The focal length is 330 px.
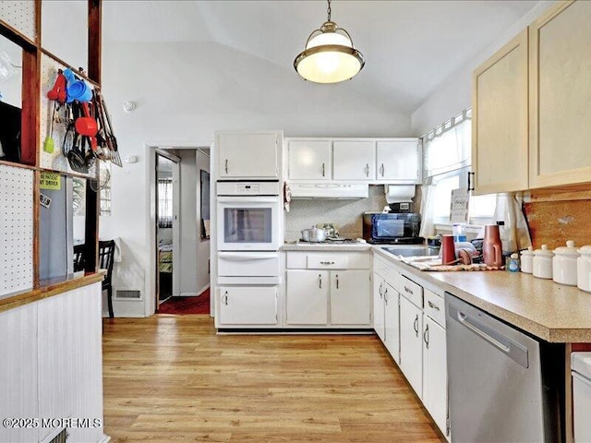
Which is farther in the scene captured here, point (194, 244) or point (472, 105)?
point (194, 244)

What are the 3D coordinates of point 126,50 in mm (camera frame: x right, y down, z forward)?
(-1938, -1969, 3807)

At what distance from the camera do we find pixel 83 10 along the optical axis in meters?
3.35

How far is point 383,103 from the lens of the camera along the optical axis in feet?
12.7

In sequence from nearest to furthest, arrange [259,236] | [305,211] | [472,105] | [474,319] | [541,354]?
[541,354], [474,319], [472,105], [259,236], [305,211]

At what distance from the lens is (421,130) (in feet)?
12.2

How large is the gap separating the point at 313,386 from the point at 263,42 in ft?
10.6

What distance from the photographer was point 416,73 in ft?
10.1

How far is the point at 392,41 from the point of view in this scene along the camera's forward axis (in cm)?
270

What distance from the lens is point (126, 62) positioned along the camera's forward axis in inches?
151

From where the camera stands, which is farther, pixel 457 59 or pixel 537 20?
pixel 457 59

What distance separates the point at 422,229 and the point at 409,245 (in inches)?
10.4

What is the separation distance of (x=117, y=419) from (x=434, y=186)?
3.28 m

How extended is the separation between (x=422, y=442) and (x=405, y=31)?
275 cm

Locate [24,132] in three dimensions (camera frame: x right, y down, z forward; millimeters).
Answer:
(-1084, -356, 1324)

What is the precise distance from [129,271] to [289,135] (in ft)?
8.20

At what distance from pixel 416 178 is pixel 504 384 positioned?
282cm

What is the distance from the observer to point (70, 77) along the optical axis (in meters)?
1.46

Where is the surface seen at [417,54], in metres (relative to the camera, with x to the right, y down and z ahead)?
(1.02, -1.39, 2.77)

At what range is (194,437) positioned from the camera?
1.84 meters

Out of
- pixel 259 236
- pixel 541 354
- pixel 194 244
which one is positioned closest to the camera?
pixel 541 354

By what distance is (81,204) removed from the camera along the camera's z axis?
9.59ft

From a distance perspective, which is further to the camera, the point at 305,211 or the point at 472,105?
the point at 305,211
